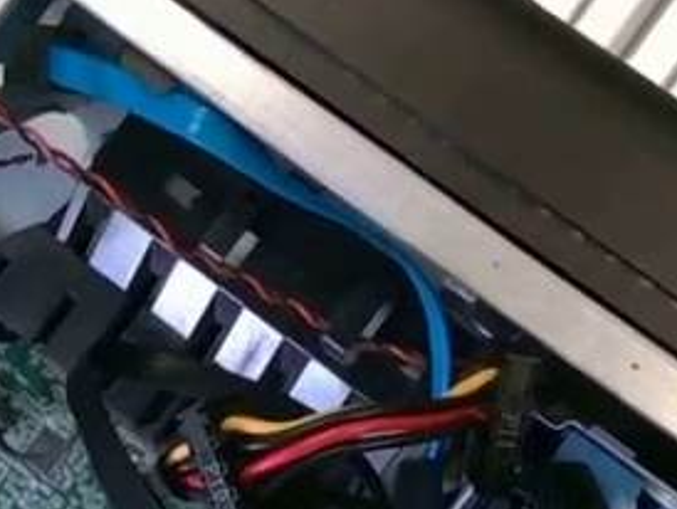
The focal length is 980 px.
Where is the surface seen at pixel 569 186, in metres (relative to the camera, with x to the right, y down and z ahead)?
(0.039, -0.011, 0.159)

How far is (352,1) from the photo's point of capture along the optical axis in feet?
0.551

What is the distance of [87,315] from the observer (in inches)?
9.97

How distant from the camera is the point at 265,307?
0.238 meters

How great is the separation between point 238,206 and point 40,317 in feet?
0.208

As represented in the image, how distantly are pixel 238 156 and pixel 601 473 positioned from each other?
0.285ft

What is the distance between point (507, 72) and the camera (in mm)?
163

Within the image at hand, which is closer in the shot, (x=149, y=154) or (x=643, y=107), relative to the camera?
(x=643, y=107)

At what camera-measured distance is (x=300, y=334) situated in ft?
0.779

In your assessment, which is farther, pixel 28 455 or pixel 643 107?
pixel 28 455

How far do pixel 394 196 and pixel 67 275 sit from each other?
119 mm

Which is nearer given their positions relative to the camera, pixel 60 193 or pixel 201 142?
pixel 201 142

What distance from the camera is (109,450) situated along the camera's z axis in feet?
0.553

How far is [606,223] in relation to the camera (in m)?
0.158

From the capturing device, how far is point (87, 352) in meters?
0.254

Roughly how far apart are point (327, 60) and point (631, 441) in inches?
3.44

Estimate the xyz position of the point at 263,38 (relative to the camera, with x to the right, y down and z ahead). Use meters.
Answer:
(-0.013, -0.038, 0.172)
